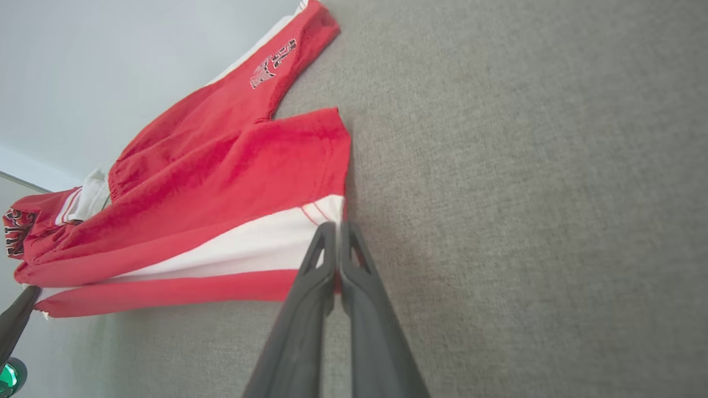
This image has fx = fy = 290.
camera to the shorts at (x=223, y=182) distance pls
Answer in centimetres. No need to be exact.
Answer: 24 cm.
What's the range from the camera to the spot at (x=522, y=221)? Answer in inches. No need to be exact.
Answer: 5 in.
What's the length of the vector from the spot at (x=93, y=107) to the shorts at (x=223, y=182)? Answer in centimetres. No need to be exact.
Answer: 73 cm.
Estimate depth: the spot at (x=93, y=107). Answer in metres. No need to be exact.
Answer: 0.70 m.
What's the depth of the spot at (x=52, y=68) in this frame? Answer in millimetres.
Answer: 618 mm.
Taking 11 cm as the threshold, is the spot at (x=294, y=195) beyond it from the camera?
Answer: Yes.
